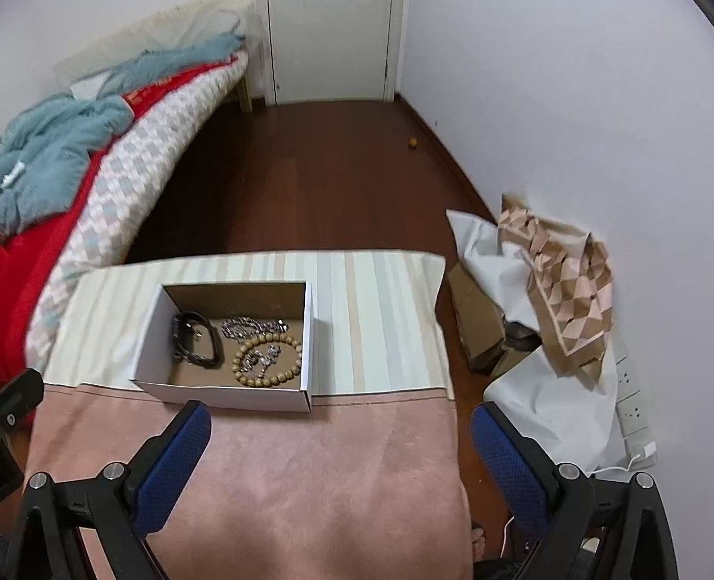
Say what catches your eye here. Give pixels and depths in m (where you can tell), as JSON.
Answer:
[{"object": "wooden bead bracelet", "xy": [267, 361]}, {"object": "open white cardboard box", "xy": [220, 394], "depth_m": 0.256}, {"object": "patterned cloth", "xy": [567, 284], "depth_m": 0.601}, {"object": "pink cloth", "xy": [312, 477], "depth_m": 0.261}, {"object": "striped cloth", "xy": [372, 324], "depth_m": 0.371}, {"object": "silver chain", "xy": [251, 326]}]

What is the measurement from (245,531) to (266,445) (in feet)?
0.310

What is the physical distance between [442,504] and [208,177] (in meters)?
1.505

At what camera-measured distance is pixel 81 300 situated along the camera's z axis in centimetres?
35.7

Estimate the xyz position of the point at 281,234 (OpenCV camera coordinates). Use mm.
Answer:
(-264, -197, 1077)

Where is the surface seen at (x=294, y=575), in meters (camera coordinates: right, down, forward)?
(-0.054, 0.263, 0.196)

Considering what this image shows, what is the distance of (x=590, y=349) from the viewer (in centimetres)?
52.0

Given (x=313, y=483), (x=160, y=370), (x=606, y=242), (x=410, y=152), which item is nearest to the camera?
(x=313, y=483)

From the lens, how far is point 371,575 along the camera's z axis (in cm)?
20.2

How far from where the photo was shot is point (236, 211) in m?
1.148

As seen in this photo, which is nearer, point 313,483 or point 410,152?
point 313,483

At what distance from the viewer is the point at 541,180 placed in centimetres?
77.8

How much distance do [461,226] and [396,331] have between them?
625mm

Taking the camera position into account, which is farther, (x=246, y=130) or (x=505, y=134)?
(x=246, y=130)

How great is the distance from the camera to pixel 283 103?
1920mm

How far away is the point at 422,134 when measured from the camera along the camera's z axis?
5.459 feet

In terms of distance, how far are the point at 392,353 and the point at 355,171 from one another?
1.173m

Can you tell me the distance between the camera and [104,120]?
55.2 centimetres
